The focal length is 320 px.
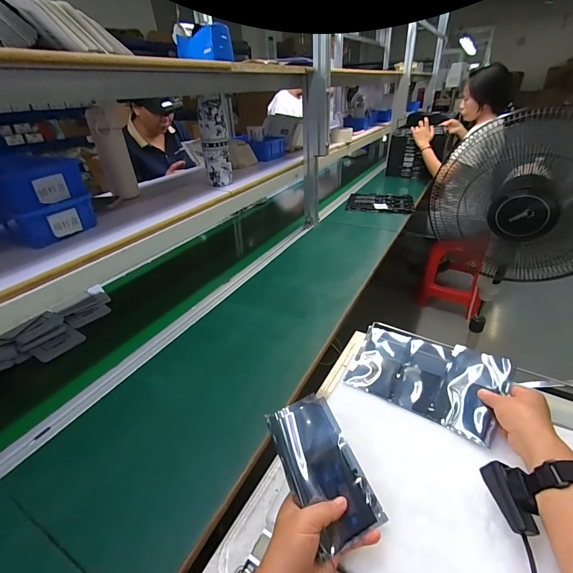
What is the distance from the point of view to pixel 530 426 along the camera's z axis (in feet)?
1.262

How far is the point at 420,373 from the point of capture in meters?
0.562

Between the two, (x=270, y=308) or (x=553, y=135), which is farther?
(x=553, y=135)

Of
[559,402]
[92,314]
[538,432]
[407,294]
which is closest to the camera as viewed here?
[538,432]

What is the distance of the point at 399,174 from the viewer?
5.492 ft

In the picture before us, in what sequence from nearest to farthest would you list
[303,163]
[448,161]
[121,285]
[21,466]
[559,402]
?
1. [21,466]
2. [559,402]
3. [121,285]
4. [303,163]
5. [448,161]

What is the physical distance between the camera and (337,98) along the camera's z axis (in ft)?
6.307

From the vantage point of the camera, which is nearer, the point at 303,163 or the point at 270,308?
the point at 270,308

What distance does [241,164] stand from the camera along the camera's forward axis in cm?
98.6

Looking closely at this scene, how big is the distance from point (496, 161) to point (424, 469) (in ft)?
4.581

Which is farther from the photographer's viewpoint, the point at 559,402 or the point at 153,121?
the point at 153,121

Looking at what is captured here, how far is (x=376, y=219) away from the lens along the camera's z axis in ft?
4.009

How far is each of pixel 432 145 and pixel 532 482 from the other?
1.511 metres

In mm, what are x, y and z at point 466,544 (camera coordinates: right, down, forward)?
(206, 296, 365)

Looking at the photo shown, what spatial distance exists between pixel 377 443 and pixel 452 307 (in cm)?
156.8

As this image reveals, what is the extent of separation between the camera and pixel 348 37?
2144 mm

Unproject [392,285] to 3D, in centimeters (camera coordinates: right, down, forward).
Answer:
(63.1, -0.4, 189.8)

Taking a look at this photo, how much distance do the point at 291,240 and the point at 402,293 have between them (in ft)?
3.537

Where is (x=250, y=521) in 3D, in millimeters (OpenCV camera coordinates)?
(-46, 304, 412)

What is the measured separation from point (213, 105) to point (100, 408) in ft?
2.187

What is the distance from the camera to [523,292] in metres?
2.199

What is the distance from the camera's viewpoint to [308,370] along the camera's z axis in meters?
0.590

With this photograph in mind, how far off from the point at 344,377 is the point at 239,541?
10.97 inches
